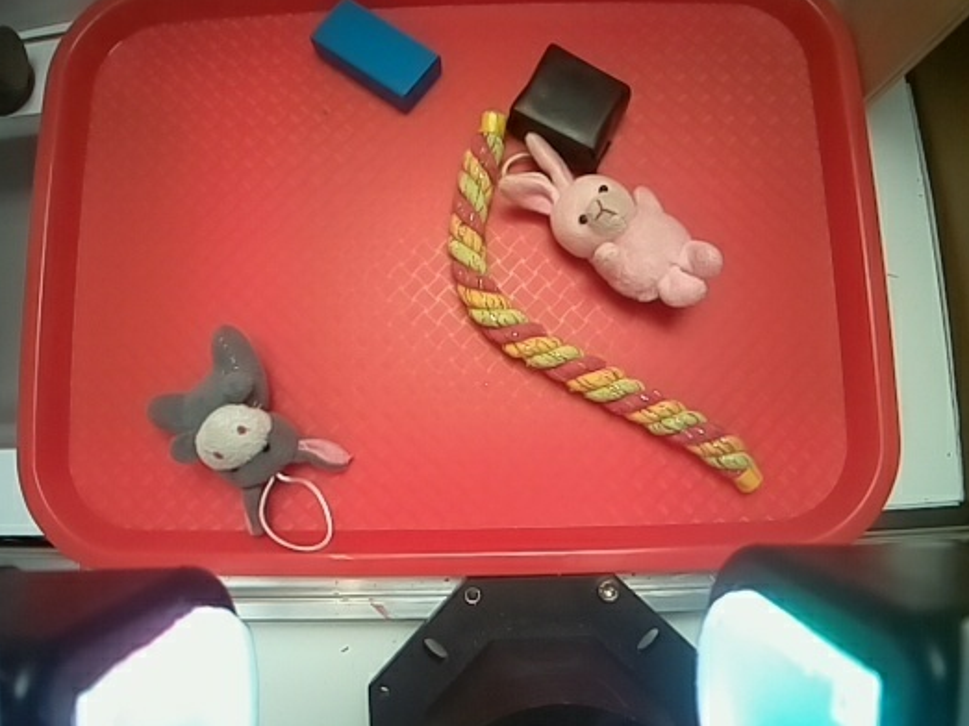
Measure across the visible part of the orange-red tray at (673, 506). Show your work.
True span: about 42.1 cm
Edge pixels: (30, 276), (878, 256)
Apparent span = sqrt((878 - 30)^2 + (276 - 256)^2) = 848 px
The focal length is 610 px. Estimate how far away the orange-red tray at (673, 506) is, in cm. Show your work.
Depth = focal length * true span / apparent span = 610 * 42.1 / 848 = 30.3 cm
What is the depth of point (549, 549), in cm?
27.8
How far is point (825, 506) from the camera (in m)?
0.28
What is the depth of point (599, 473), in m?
0.29
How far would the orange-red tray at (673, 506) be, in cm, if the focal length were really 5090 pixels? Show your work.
Depth = focal length * true span / apparent span = 5090 * 42.1 / 848 = 252.7 cm
